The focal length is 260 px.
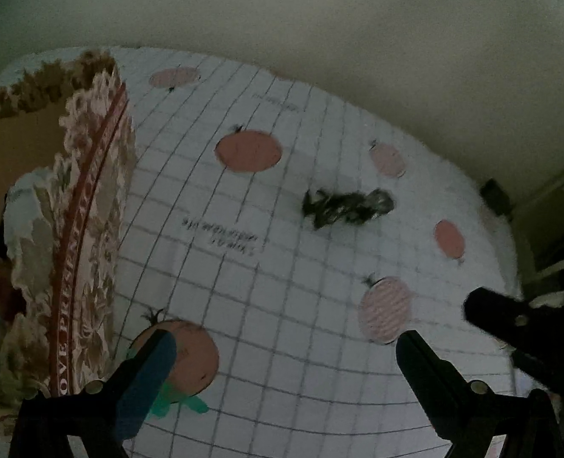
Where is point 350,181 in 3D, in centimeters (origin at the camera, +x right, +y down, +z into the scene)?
(7.9, -5.6, 29.0)

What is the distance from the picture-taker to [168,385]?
0.15 metres

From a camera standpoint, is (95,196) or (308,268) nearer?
(95,196)

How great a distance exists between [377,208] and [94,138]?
0.800 ft

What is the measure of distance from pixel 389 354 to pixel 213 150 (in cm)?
26.4

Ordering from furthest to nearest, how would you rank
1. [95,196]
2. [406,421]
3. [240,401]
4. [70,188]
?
[406,421]
[240,401]
[95,196]
[70,188]

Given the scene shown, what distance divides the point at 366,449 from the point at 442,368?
6.90 inches

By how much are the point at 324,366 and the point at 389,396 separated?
0.08 m

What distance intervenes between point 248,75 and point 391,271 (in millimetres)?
328

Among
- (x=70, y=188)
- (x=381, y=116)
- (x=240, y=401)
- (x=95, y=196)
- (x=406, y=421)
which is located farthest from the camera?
(x=381, y=116)

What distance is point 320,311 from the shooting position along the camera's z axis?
208 mm

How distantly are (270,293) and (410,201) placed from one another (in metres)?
0.23

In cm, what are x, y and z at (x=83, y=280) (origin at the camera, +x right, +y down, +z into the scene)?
(-11.0, 2.5, 11.1)

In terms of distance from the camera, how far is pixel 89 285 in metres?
0.12

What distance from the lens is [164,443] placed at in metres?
0.12

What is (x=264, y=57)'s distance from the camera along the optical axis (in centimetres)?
37.3

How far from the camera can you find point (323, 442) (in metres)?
0.15

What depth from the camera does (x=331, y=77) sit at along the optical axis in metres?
0.38

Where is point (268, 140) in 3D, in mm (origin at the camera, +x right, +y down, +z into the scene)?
(-15, -99, 280)

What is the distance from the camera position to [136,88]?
268mm

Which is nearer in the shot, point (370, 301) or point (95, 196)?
point (95, 196)

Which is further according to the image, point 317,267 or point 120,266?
point 317,267

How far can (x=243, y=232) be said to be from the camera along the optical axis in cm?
22.0
